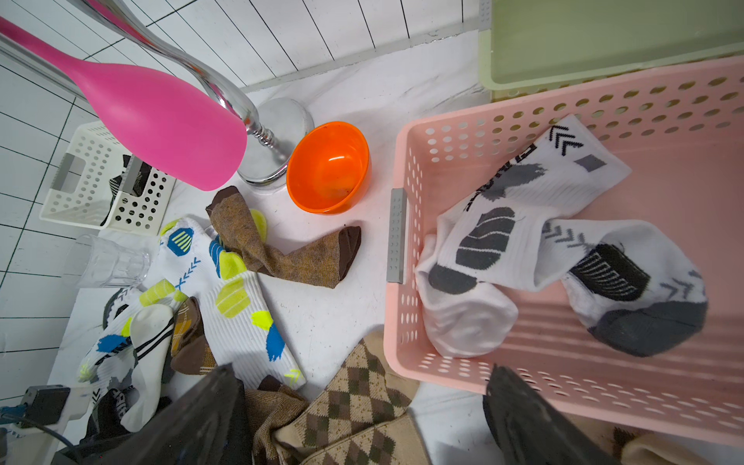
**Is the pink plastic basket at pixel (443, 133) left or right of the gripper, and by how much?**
Right 0.078 m

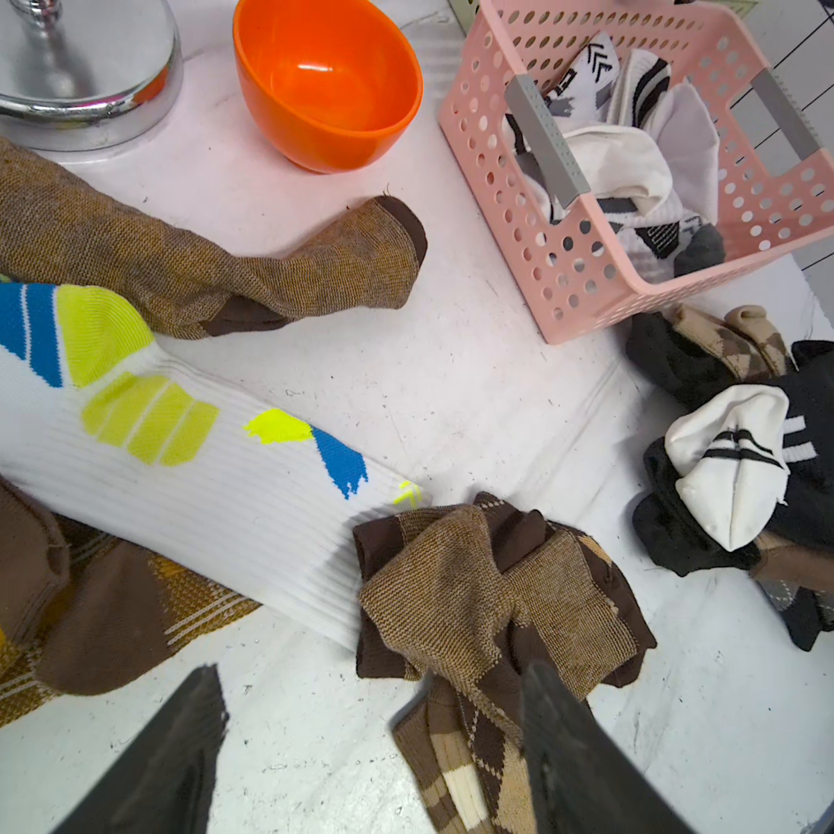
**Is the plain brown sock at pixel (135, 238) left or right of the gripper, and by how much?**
Left 0.101 m

